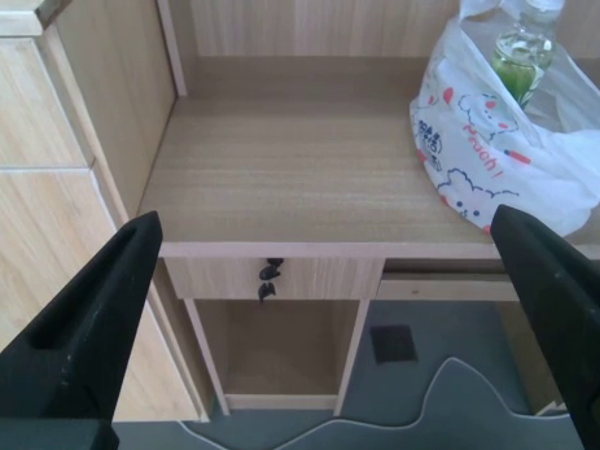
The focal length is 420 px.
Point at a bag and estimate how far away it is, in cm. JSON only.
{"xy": [493, 143], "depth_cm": 44.1}
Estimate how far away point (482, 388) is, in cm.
99.1
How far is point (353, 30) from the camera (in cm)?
68.0
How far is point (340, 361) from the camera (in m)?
0.820
